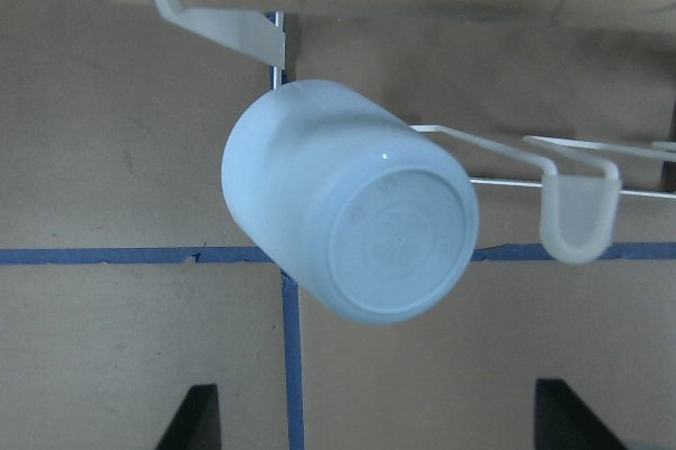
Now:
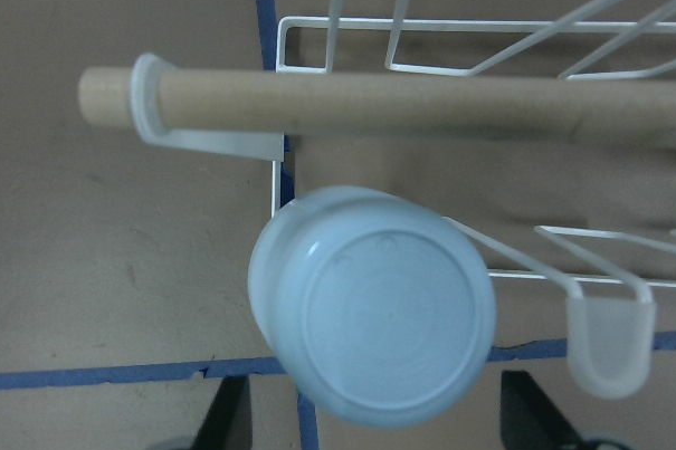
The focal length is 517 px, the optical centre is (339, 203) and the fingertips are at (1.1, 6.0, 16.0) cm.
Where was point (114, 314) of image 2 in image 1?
[111, 199]
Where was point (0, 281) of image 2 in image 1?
[1, 162]
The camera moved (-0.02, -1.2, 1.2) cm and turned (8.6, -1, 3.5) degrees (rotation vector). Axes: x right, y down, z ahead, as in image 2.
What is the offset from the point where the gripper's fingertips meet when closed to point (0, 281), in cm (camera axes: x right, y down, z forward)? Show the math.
Same point in image 1: (1, 162)
Lens distortion: small, but the point shifts too little to triangulate reliably
Depth by eye: about 30.2 cm
Right of the camera = (x - centre x) * depth / focal length = (0 - 339) * 30.2 / 517 = -19.8 cm
Down from the camera = (y - centre y) * depth / focal length = (281 - 203) * 30.2 / 517 = 4.6 cm
Offset = (right, down, depth) - fingertips = (-19.8, 4.6, 30.2) - (1.1, 6.0, 16.0) = (-20.9, -1.4, 14.2) cm
Would the fingertips close on that exact spot? no
